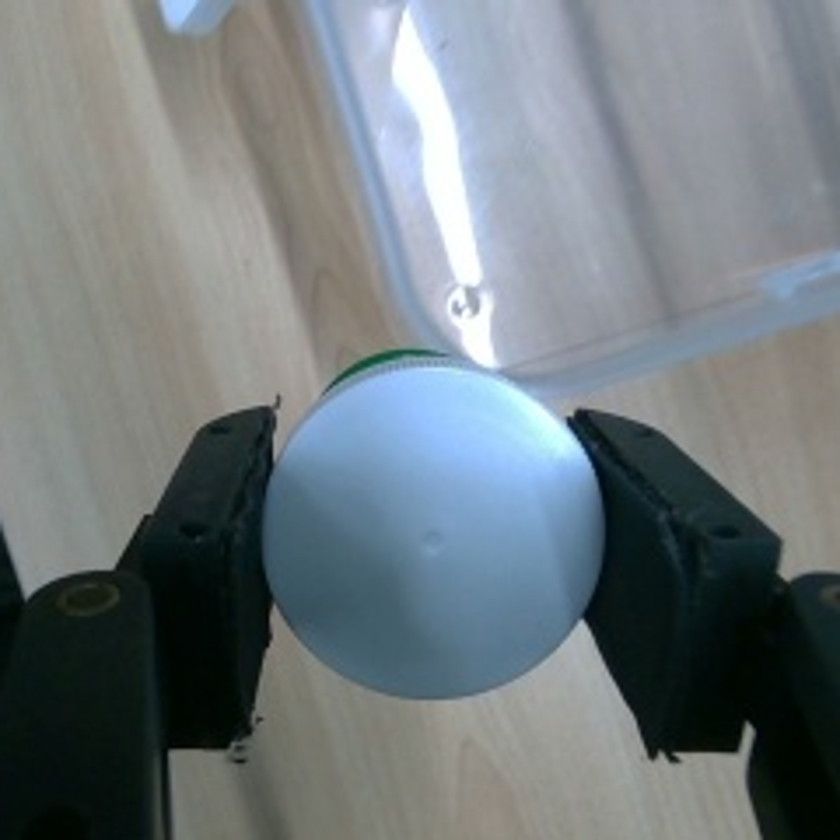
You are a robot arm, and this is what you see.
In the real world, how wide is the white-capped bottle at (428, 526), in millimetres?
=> 39 millimetres
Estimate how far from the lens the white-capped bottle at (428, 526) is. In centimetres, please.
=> 8.4 centimetres
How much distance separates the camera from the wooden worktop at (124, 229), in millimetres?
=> 268 millimetres
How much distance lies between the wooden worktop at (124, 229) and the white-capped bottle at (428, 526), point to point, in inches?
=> 8.6 inches
